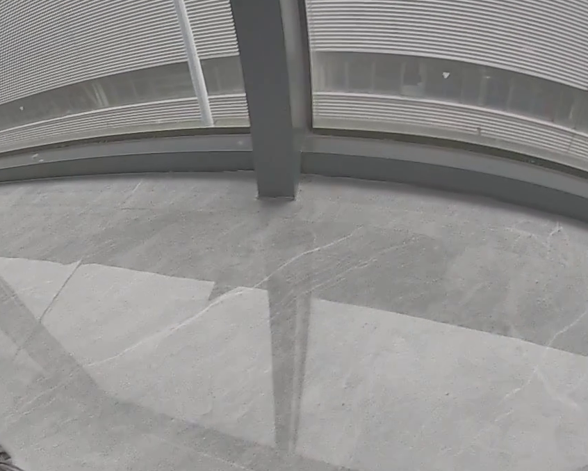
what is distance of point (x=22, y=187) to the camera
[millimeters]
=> Close to 771 millimeters.
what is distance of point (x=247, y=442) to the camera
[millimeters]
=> Close to 321 millimeters.
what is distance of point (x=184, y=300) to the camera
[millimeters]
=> Close to 461 millimeters.
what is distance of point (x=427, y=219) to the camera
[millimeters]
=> Close to 585 millimeters.
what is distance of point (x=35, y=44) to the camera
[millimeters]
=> Close to 620 millimeters.
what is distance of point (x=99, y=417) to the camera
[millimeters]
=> Close to 327 millimeters.
